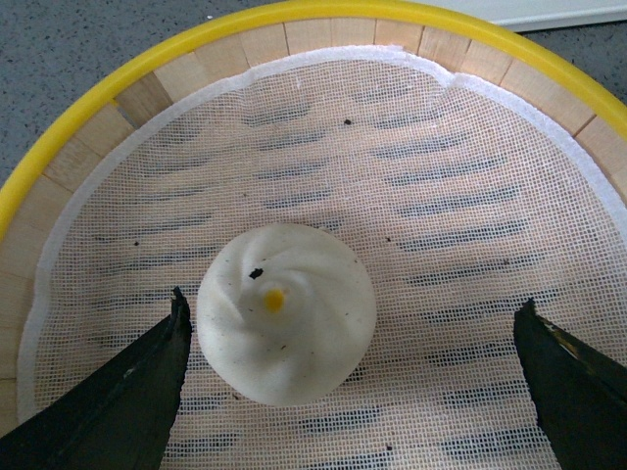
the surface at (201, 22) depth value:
8.9 inches.
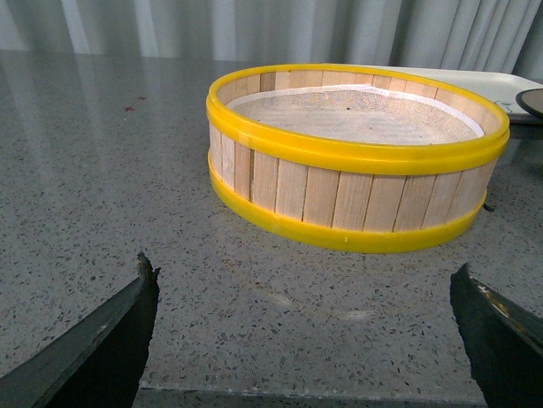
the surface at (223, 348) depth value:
6.0 inches.
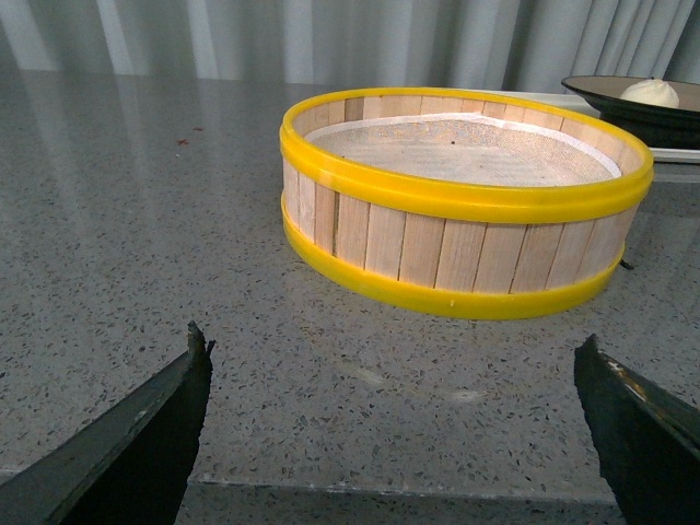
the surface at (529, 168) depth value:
12.9 inches.
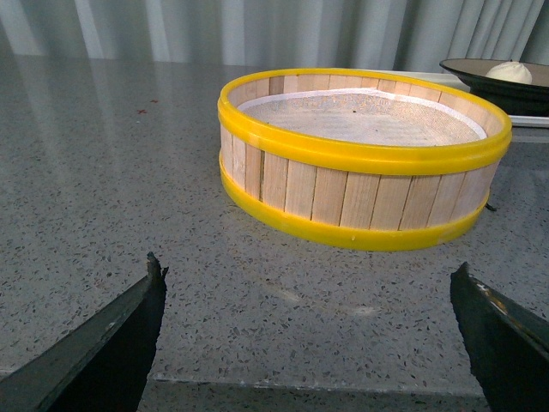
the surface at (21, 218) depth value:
8.9 inches.
